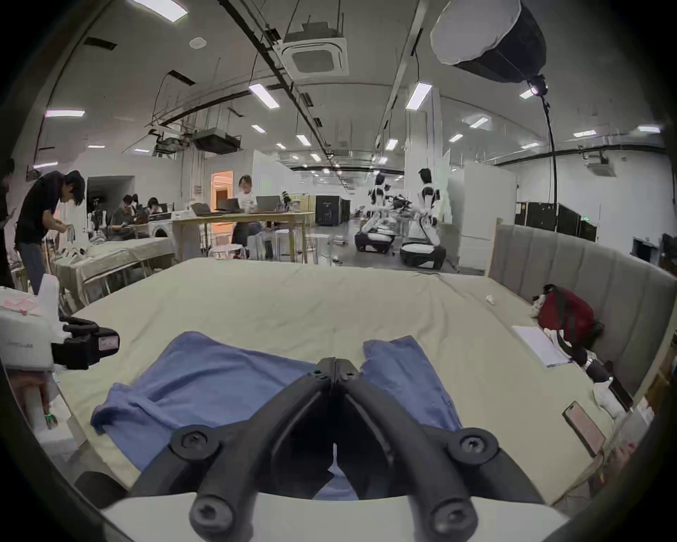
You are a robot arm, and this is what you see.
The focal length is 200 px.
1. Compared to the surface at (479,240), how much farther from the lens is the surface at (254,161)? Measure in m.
3.43
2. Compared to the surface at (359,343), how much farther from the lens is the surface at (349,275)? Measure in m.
0.52
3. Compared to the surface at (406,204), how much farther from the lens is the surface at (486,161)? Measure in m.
3.49
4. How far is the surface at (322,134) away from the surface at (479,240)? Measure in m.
7.87
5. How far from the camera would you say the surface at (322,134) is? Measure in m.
7.49
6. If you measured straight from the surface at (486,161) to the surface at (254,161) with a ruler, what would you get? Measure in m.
9.38
